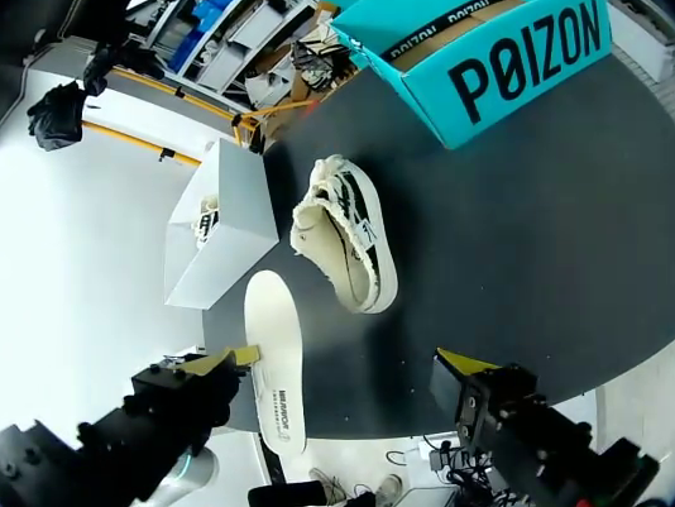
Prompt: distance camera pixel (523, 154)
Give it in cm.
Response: Approximately 26.4 centimeters.

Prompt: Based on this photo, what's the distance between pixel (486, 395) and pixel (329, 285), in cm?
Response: About 37.7 centimeters.

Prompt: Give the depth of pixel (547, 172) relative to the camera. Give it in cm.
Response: The camera is 24.1 centimeters from pixel (547, 172).

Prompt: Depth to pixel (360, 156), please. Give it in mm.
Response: The camera is 446 millimeters from pixel (360, 156).

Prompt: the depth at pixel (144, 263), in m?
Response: Close to 1.338 meters.

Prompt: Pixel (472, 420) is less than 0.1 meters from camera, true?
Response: yes

